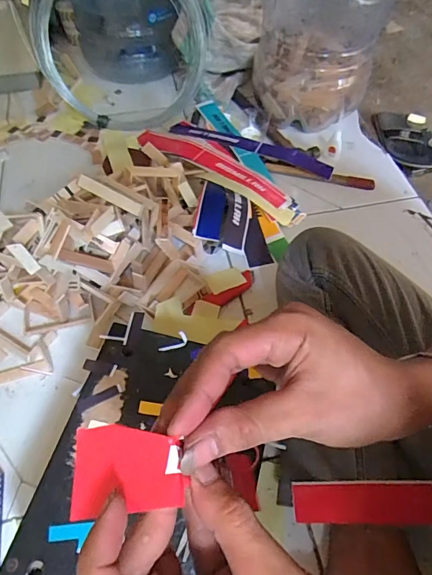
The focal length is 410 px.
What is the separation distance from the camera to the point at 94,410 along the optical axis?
0.434 m

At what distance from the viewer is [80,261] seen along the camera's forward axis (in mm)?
563

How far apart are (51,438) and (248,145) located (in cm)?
63.5

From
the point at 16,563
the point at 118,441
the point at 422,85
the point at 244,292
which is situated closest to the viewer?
the point at 118,441

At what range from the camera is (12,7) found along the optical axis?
78.3 cm

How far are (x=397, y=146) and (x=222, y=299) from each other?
0.661 meters

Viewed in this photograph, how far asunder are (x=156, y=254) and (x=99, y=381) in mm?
292

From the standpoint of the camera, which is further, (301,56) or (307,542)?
(301,56)

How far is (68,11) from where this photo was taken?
0.950 m

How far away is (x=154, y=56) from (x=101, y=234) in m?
0.549

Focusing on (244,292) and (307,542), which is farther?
(244,292)

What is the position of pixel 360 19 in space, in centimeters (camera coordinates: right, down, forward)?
(24.6, -45.7, 70.5)

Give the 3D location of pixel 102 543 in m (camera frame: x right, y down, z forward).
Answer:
(-0.045, 0.100, 0.162)

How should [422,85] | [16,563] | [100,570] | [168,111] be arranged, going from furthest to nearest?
[422,85], [168,111], [16,563], [100,570]

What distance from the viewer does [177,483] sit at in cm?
18.4

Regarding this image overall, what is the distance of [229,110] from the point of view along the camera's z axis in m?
0.923

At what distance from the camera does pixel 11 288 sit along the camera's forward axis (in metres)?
0.641

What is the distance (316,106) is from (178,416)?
0.804m

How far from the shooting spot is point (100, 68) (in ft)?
3.159

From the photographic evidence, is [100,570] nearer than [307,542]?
Yes

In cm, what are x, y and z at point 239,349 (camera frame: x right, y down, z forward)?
(1.2, 3.1, 20.8)

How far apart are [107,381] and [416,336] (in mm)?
375

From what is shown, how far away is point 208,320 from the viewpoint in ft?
2.062
